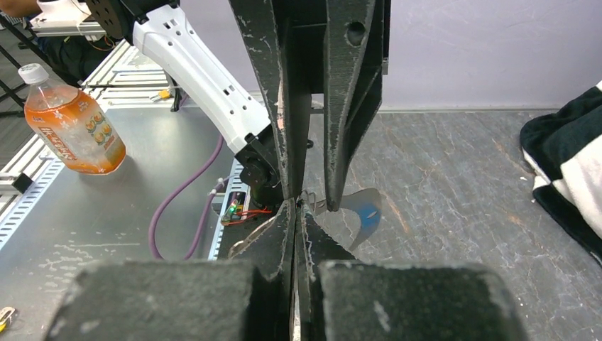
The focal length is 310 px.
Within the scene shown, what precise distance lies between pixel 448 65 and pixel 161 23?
567mm

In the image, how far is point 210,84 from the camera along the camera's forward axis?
384 mm

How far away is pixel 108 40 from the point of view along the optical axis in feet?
3.344

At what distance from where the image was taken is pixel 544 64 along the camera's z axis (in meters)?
0.639

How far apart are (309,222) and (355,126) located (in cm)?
7.6

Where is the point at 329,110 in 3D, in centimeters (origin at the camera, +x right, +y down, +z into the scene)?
(1.3, -2.7, 13.5)

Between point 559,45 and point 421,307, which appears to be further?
point 559,45

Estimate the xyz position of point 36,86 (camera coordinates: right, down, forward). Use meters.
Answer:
(-0.393, -0.127, 0.454)

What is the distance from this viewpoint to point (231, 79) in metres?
0.404

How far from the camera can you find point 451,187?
0.514 m

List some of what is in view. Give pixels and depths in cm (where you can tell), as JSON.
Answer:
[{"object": "clear bottle", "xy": [69, 121]}, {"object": "metal bench", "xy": [106, 227], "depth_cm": 49.3}]

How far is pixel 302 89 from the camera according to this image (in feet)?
0.489

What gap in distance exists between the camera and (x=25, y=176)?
0.552m

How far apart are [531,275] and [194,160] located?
1.855 feet

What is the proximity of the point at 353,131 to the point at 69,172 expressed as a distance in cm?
62.6

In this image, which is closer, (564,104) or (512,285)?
(512,285)

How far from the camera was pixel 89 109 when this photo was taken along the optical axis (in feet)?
1.623
